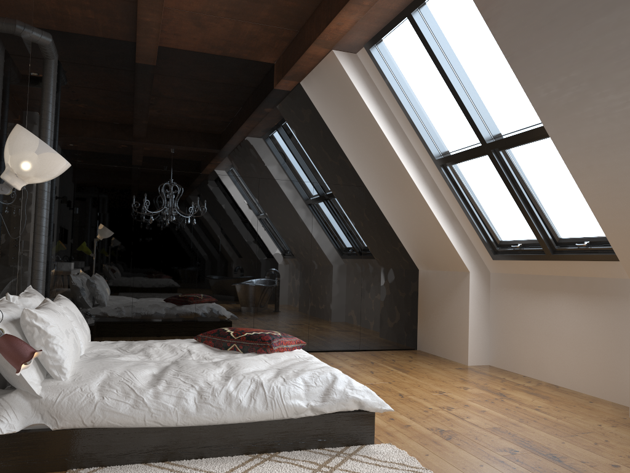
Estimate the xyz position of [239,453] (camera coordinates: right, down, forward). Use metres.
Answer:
(-0.40, 1.16, 2.91)

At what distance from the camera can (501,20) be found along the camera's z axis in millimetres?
3551

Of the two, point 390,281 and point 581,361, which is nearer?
point 581,361

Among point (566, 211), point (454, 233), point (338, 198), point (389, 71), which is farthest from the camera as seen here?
point (338, 198)

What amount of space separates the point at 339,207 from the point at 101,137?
2767 mm

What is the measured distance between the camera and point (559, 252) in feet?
15.9

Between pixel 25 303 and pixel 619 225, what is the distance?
4004 mm

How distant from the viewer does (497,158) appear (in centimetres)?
474

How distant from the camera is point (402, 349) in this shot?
6.81 metres

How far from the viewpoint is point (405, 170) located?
5713mm

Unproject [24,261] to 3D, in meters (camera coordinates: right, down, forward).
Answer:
(-2.92, 0.25, 5.48)

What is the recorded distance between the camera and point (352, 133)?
6.17 metres

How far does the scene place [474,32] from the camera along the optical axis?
13.7 feet

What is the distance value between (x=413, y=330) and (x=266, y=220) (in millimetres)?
2333

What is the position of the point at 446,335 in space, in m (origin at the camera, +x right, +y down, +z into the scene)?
(1.51, 1.14, 6.26)

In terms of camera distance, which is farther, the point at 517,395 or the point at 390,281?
the point at 390,281

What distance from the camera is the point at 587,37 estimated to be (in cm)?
314

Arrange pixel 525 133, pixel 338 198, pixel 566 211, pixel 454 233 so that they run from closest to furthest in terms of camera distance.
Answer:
pixel 525 133 < pixel 566 211 < pixel 454 233 < pixel 338 198

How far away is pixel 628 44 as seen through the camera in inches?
117

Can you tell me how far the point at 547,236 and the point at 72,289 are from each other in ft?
15.3

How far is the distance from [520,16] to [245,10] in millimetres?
2641

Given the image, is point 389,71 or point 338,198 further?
point 338,198

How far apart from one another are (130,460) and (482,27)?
3.71m
